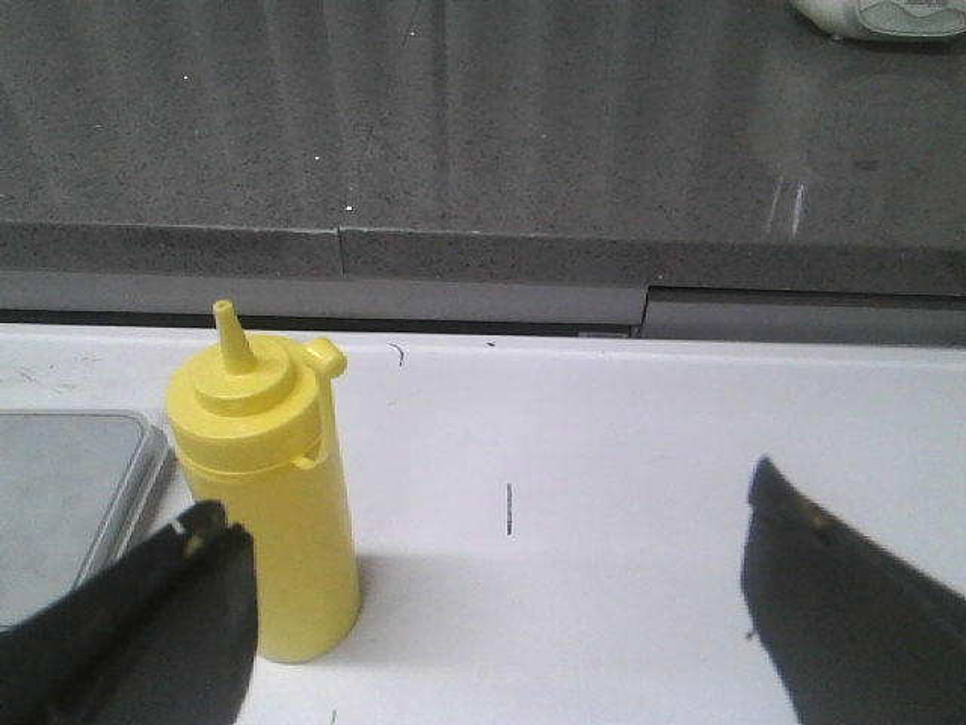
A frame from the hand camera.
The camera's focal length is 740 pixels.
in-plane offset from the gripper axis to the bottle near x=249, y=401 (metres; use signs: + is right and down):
-0.088, 0.044
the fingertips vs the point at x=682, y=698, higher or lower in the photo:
higher
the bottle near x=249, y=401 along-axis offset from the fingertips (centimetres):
14.9
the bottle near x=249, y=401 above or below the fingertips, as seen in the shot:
above
